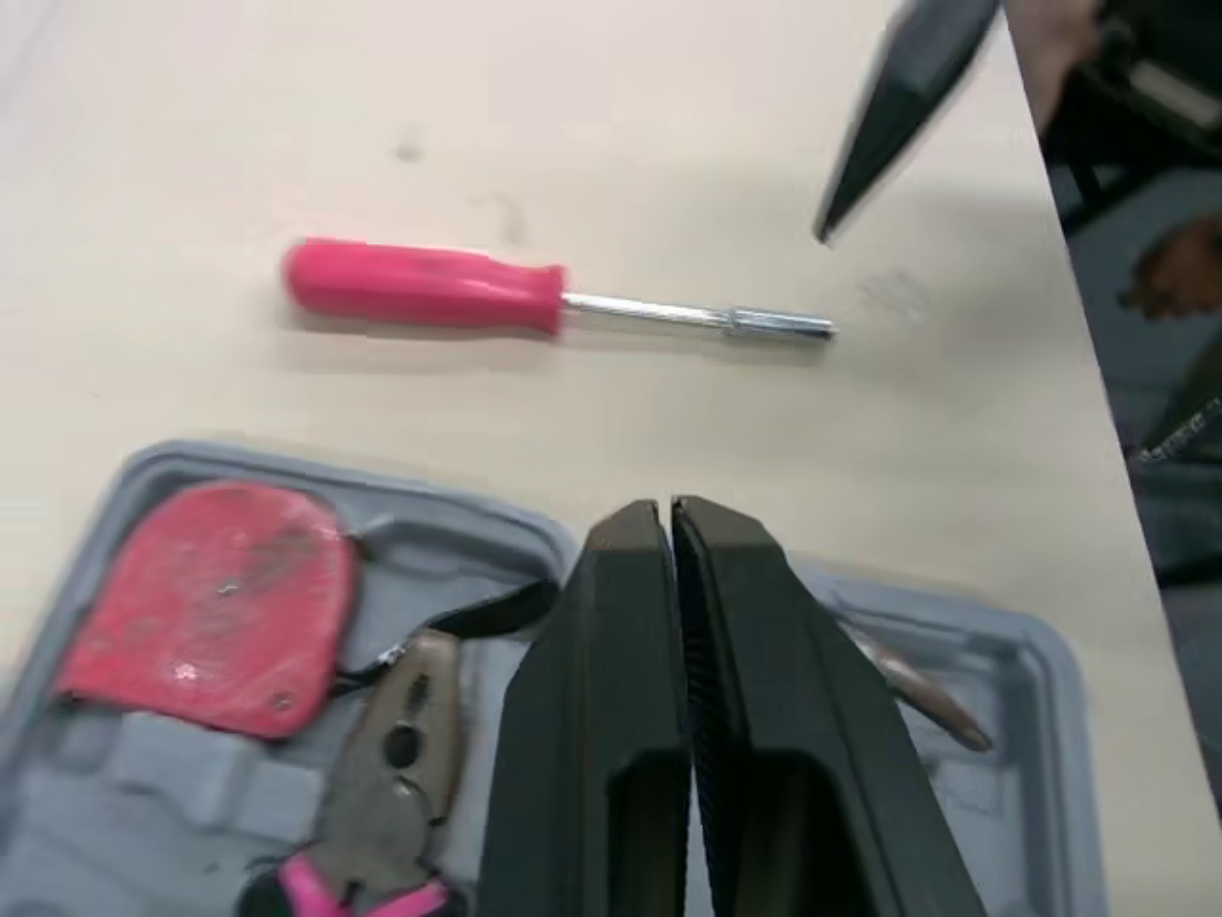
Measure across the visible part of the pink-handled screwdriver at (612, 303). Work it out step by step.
True span ≈ 16.9 cm
Edges: (286, 274), (832, 324)
Span in the image = √((832 − 286)² + (324 − 274)²) = 548 px
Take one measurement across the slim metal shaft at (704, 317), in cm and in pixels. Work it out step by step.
True span ≈ 8.4 cm
Edges: (571, 305), (835, 330)
Span in the image = √((835 − 571)² + (330 − 305)²) = 265 px
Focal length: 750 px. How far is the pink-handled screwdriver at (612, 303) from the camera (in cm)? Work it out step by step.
Depth = focal length × true span / span in the image = 750 × 16.9 / 548 = 23.1 cm
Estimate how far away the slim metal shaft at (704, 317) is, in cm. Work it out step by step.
Depth = focal length × true span / span in the image = 750 × 8.4 / 265 = 23.8 cm
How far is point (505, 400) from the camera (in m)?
0.222
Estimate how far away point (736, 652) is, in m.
0.067
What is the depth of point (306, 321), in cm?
23.2
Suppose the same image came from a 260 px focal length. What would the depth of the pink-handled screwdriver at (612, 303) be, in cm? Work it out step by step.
Depth = focal length × true span / span in the image = 260 × 16.9 / 548 = 8.0 cm
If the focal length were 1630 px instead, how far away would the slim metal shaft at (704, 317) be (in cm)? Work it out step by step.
Depth = focal length × true span / span in the image = 1630 × 8.4 / 265 = 51.7 cm
